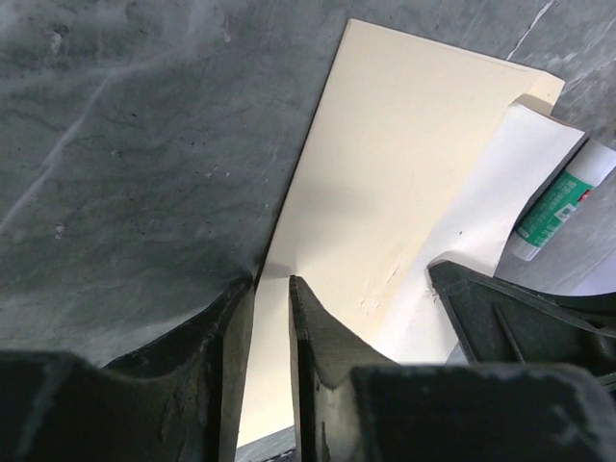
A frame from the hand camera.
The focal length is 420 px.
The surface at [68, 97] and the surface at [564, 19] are 16.9 centimetres apart.
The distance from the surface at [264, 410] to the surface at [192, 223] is 14.9 centimetres.
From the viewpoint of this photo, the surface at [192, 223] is 11.6 centimetres away.
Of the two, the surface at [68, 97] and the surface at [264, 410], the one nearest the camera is the surface at [68, 97].
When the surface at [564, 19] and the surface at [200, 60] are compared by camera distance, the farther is the surface at [564, 19].
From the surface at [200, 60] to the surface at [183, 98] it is 0.9 centimetres.
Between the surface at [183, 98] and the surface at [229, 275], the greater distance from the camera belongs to the surface at [229, 275].
